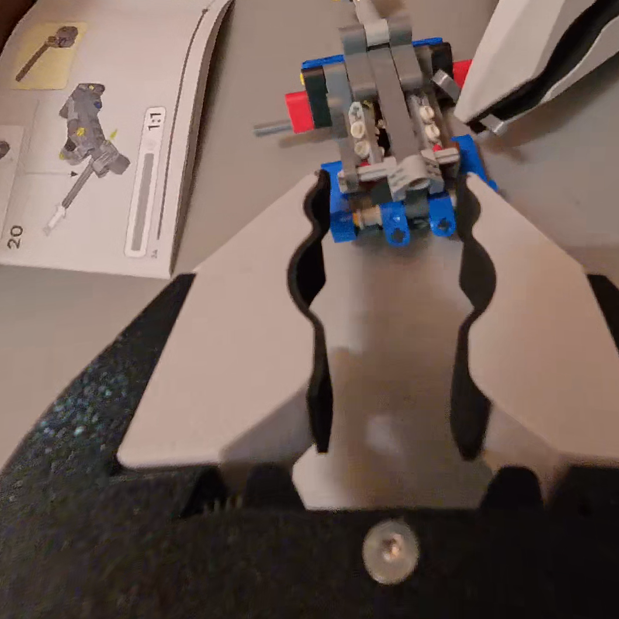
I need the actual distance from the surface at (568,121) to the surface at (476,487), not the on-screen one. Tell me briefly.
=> Somewhere around 0.136 m.
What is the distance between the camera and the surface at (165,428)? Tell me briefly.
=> About 0.075 m from the camera.
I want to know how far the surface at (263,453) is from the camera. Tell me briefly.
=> It's about 0.073 m away.
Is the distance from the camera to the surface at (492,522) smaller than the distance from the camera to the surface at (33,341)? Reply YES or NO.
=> YES
